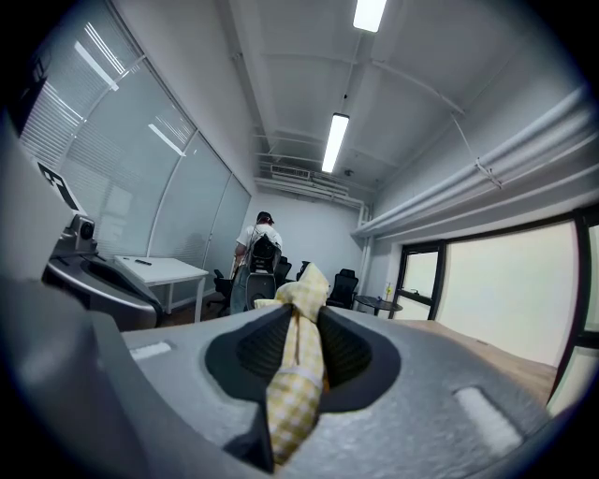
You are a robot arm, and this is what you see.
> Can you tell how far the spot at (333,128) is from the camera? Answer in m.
1.676 metres
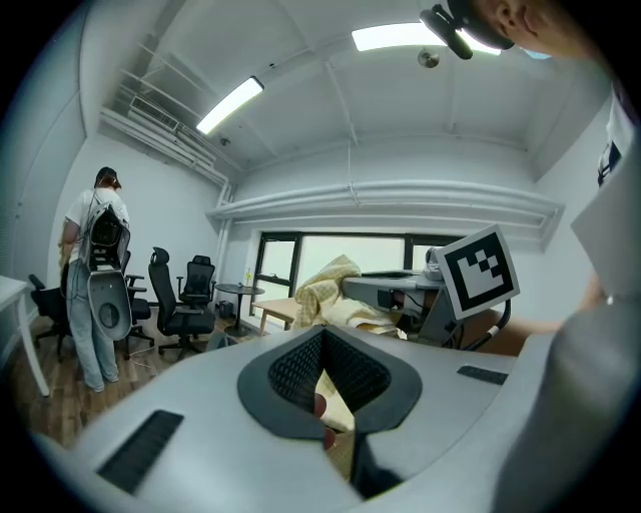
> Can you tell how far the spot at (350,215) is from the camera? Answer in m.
2.137 metres
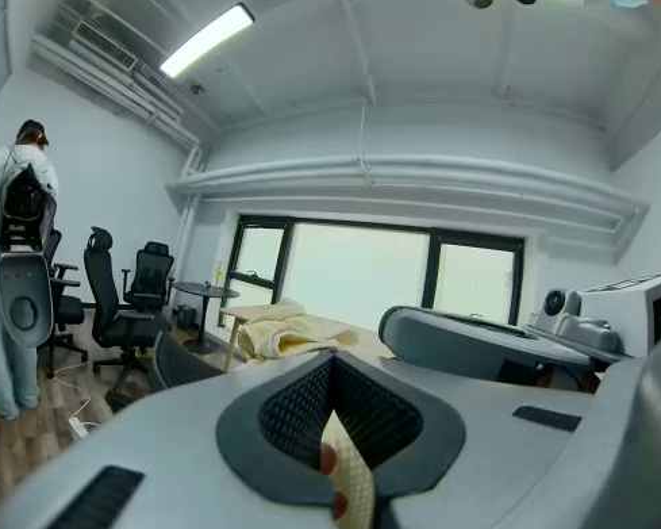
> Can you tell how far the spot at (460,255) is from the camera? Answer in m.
2.026 metres
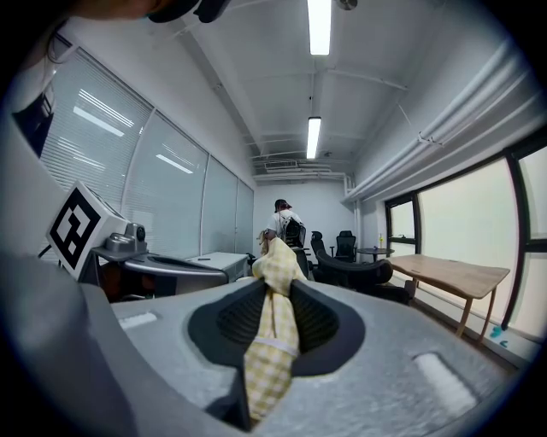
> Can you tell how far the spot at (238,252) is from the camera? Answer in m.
3.203 metres
